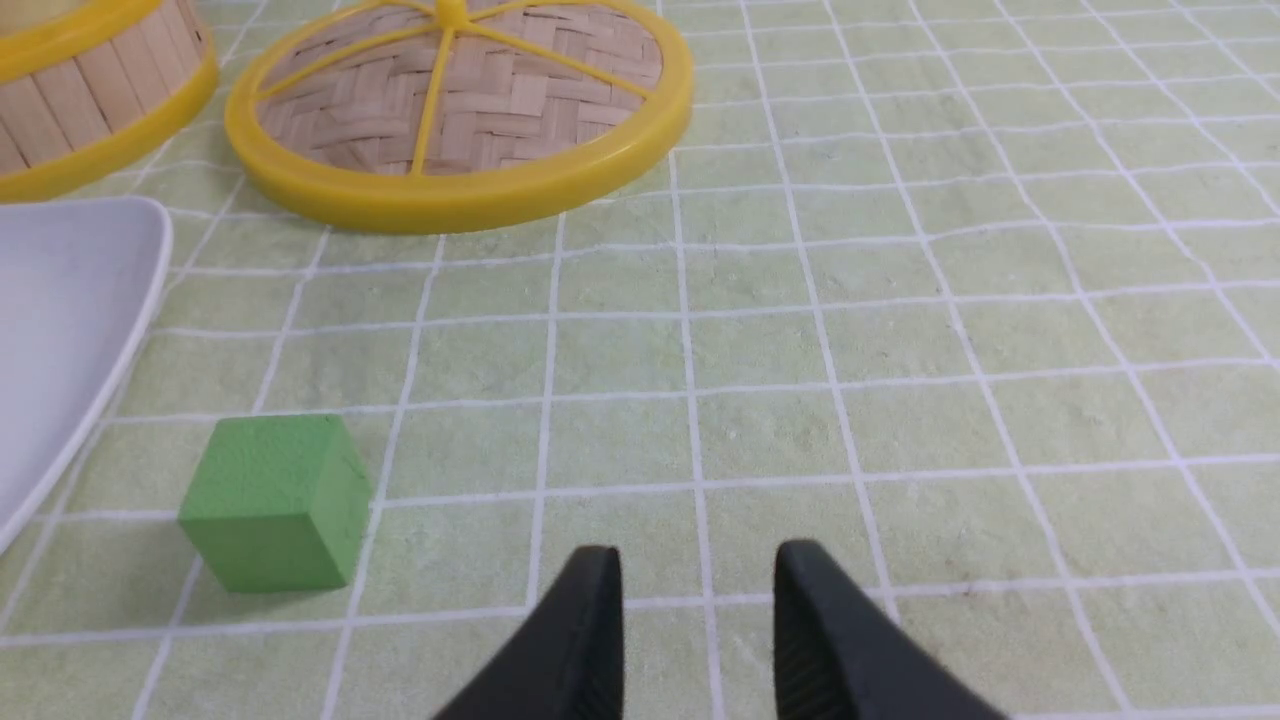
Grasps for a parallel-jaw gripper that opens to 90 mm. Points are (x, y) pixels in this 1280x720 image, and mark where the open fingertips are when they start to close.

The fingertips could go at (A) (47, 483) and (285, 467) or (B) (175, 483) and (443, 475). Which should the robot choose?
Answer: B

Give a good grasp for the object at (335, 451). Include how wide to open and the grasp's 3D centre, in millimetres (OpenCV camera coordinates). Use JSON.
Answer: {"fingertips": [[191, 564], [383, 535]], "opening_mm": 51, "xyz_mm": [-101, 47, 248]}

